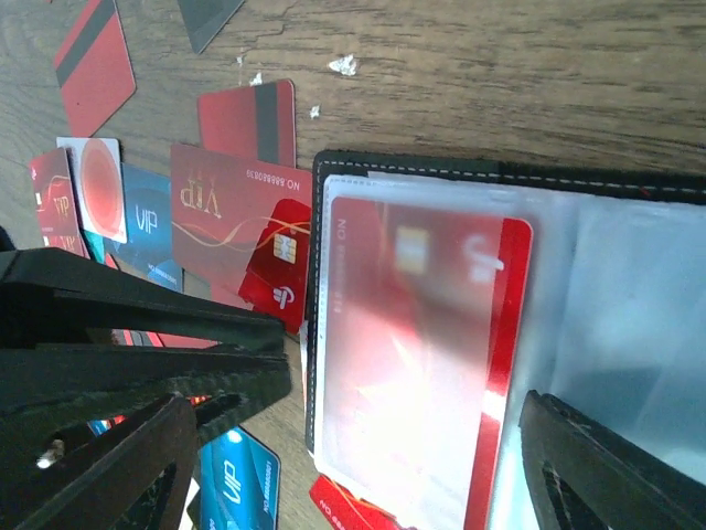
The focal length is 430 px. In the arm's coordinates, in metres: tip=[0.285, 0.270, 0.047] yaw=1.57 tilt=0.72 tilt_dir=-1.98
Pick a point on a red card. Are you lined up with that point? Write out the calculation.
Red card: at (92, 61)
Spot straight below the gripper: (408, 387)
Offset right in the image ≈ -0.197 m
Offset up in the image ≈ 0.116 m
Image right, in the arm's axes = (cos(yaw), sin(yaw)) = (cos(1.57), sin(1.57)) = (0.001, 1.000)
Image up, in the arm's axes = (-sin(yaw), cos(yaw)) = (-1.000, 0.001)
Move = offset right × image right + offset up × image up = -0.197 × (0.001, 1.000) + 0.116 × (-1.000, 0.001) = (-0.116, -0.197) m
Goal = tip + move = (0.285, 0.270) + (-0.116, -0.197) = (0.169, 0.073) m
Distance to move = √((-0.116)² + (-0.197)²) = 0.229 m
Lined up (within 0.02 m)? 0.229 ≥ 0.02, so no
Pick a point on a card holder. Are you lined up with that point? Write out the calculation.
Card holder: at (613, 339)
Spot straight below the gripper: (408, 387)
Offset right in the image ≈ 0.044 m
Offset up in the image ≈ 0.023 m
Image right, in the arm's axes = (cos(yaw), sin(yaw)) = (cos(1.57), sin(1.57)) = (0.001, 1.000)
Image up, in the arm's axes = (-sin(yaw), cos(yaw)) = (-1.000, 0.001)
Move = offset right × image right + offset up × image up = 0.044 × (0.001, 1.000) + 0.023 × (-1.000, 0.001) = (-0.023, 0.044) m
Goal = tip + move = (0.285, 0.270) + (-0.023, 0.044) = (0.262, 0.314) m
Distance to move = √((-0.023)² + 0.044²) = 0.050 m
Lined up (within 0.02 m)? 0.050 ≥ 0.02, so no
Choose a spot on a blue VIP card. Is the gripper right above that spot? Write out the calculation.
Blue VIP card: at (238, 468)
Spot straight below the gripper: (408, 387)
Offset right in the image ≈ -0.097 m
Offset up in the image ≈ -0.074 m
Image right, in the arm's axes = (cos(yaw), sin(yaw)) = (cos(1.57), sin(1.57)) = (0.001, 1.000)
Image up, in the arm's axes = (-sin(yaw), cos(yaw)) = (-1.000, 0.001)
Move = offset right × image right + offset up × image up = -0.097 × (0.001, 1.000) + (-0.074) × (-1.000, 0.001) = (0.074, -0.097) m
Goal = tip + move = (0.285, 0.270) + (0.074, -0.097) = (0.359, 0.173) m
Distance to move = √(0.074² + (-0.097)²) = 0.122 m
Lined up (within 0.02 m)? 0.122 ≥ 0.02, so no
